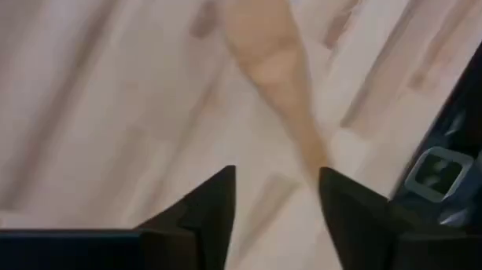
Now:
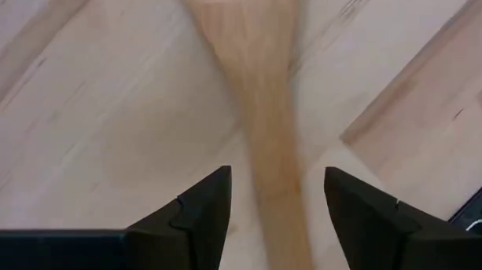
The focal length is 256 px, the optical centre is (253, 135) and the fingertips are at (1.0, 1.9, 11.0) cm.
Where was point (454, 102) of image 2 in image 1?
[398, 89]
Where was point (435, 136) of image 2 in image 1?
[392, 110]
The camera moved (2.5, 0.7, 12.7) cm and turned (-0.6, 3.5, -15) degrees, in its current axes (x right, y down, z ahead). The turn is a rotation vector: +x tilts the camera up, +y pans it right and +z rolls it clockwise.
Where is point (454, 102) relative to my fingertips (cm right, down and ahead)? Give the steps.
Match in image 1: (398, 89)
Lens distortion: small
With the camera's turn undone = (398, 89) rotated by (0.6, -3.5, 15) degrees = (385, 124)
Disparity in x = 385 - 454 = -69 px
Pixels from centre = 385 - 253 = 132 px
Depth = (focal length · move right - pixels from centre · move ahead) / disparity = (256 · 2.5 - 132 · 12.7) / (-69) = (640 - 1676.4) / (-69) = -1036.4 / (-69) = 15.0 cm
Right of the camera ≈ 12.0 cm
Down from the camera ≈ -2.0 cm
From the fingertips = (right, down, depth) - fingertips = (12.0, -2.0, 15.0) - (1.0, 1.9, 11.0) = (11.0, -3.9, 4.0) cm
Between the fingers? no
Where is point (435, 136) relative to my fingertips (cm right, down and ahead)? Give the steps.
Match in image 1: (392, 110)
Lens distortion: small
With the camera's turn undone = (392, 110) rotated by (0.6, -3.5, 15) degrees = (375, 142)
Disparity in x = 375 - 435 = -60 px
Pixels from centre = 375 - 253 = 122 px
Depth = (focal length · move right - pixels from centre · move ahead) / disparity = (256 · 2.5 - 122 · 12.7) / (-60) = (640 - 1549.4) / (-60) = -909.4 / (-60) = 15.2 cm
Right of the camera ≈ 11.0 cm
Down from the camera ≈ 0.1 cm
From the fingertips = (right, down, depth) - fingertips = (11.0, 0.1, 15.2) - (1.0, 1.9, 11.0) = (10.0, -1.8, 4.2) cm
Between the fingers? no
